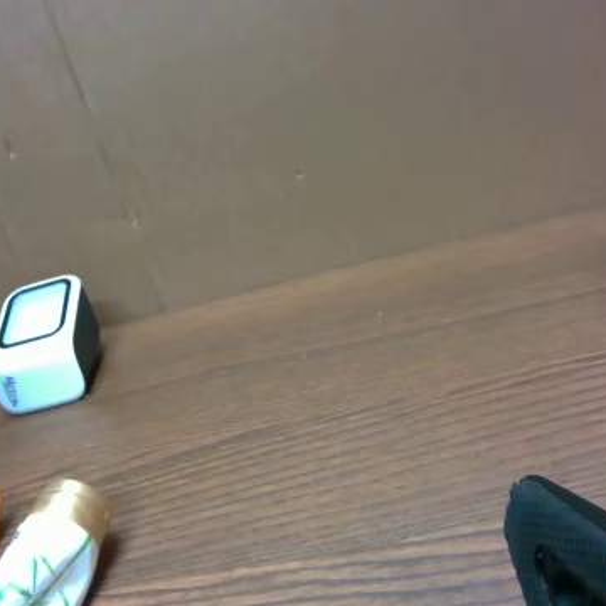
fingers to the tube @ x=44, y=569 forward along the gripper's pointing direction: 13cm.
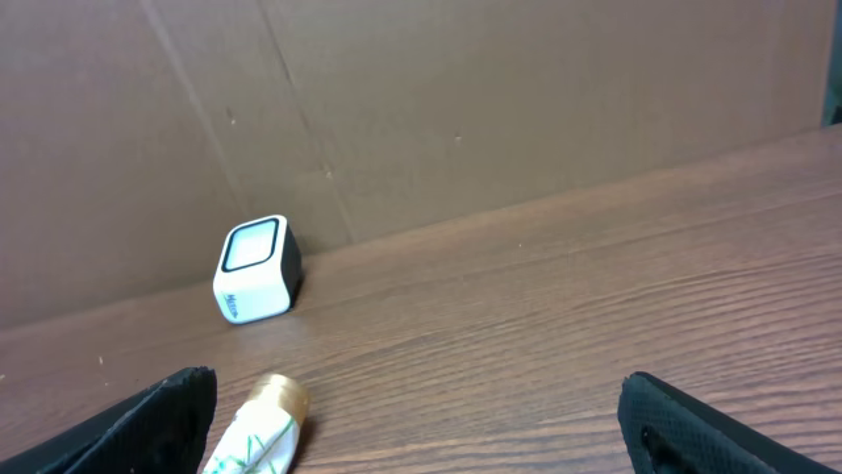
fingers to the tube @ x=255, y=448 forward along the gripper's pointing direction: 13cm.
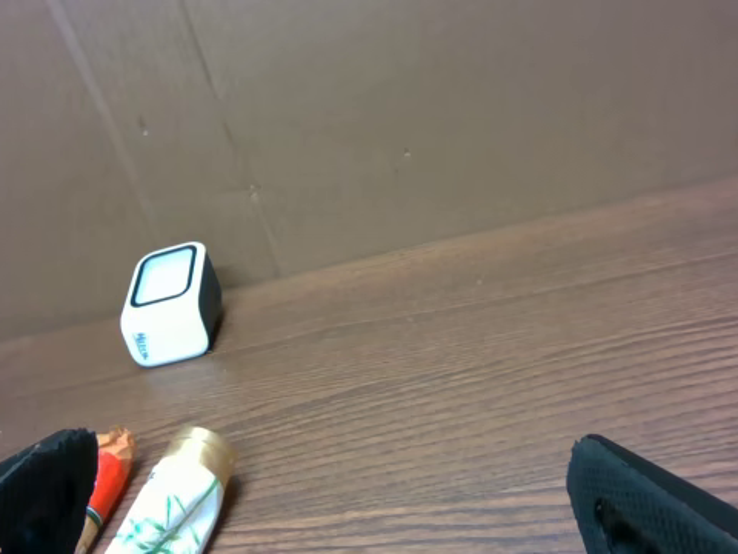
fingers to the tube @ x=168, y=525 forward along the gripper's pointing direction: 13cm.
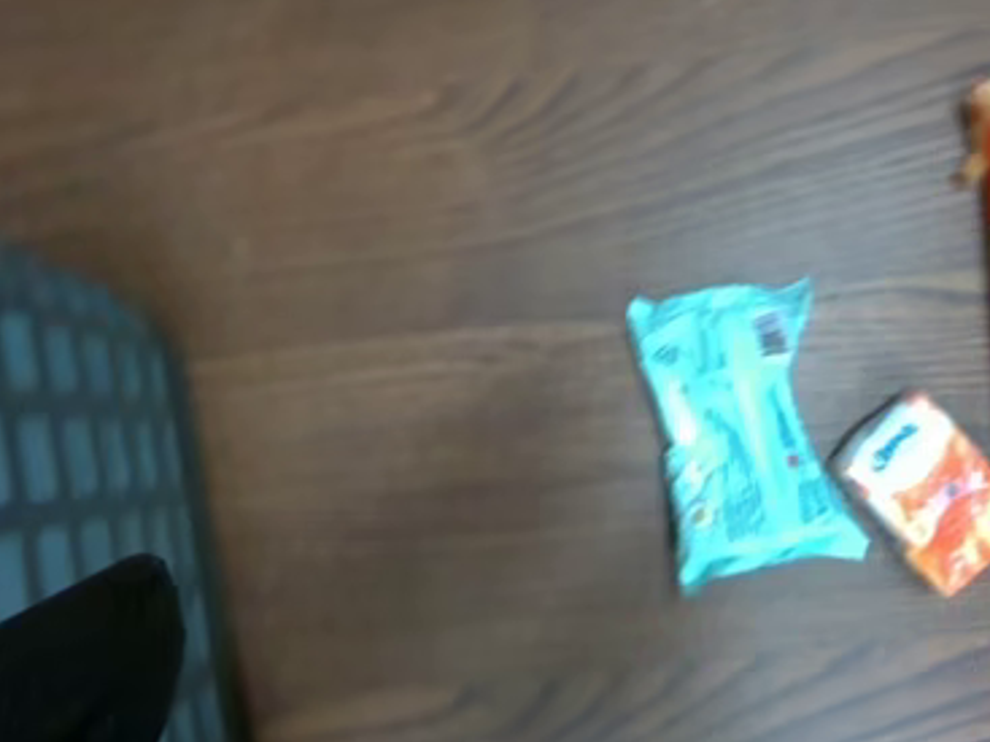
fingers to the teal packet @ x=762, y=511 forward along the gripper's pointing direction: 23cm.
